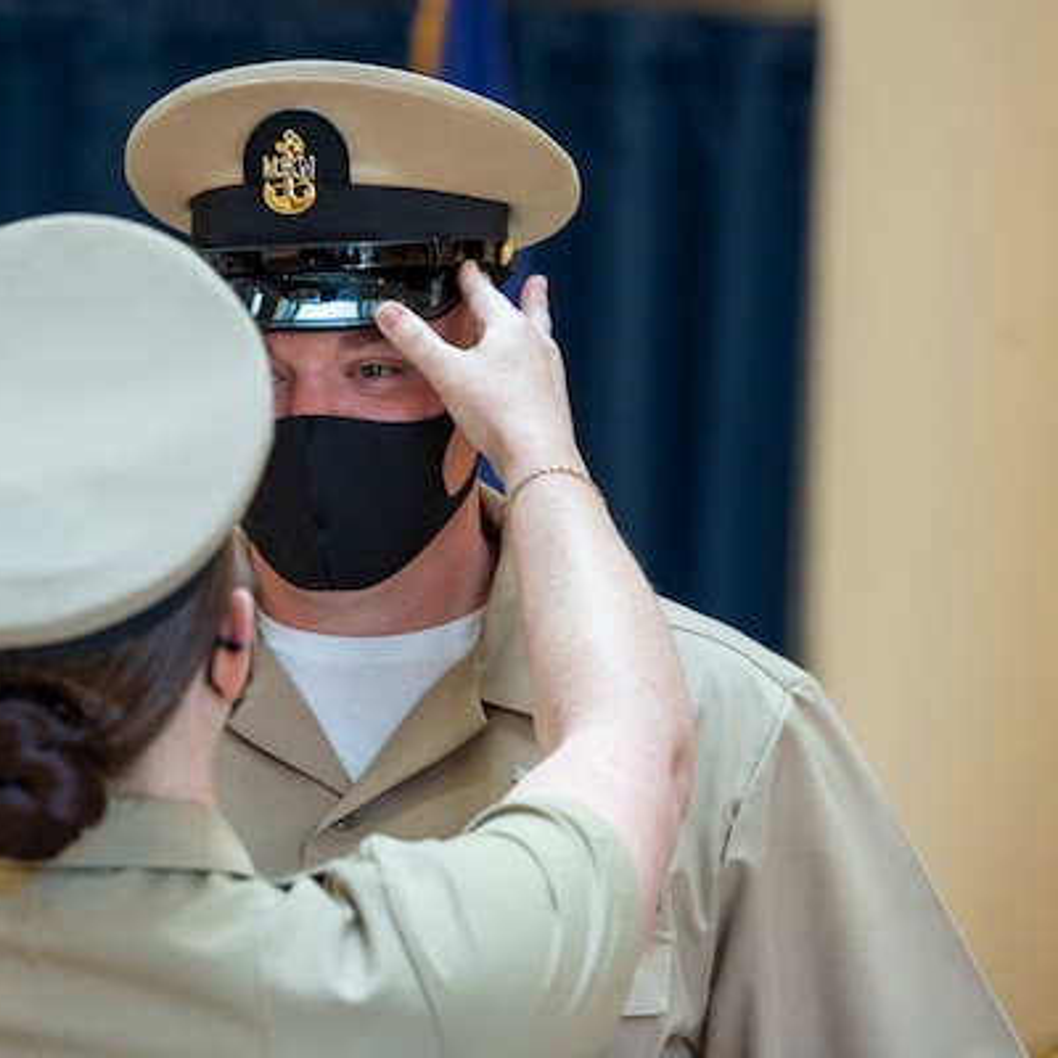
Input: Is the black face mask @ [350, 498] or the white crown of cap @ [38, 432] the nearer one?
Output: the white crown of cap
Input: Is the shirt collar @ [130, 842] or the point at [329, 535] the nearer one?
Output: the shirt collar @ [130, 842]
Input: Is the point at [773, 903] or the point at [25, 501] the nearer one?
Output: the point at [25, 501]
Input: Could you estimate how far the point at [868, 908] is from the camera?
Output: I'd estimate 2.28 metres.
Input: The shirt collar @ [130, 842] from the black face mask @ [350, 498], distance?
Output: 0.53 metres
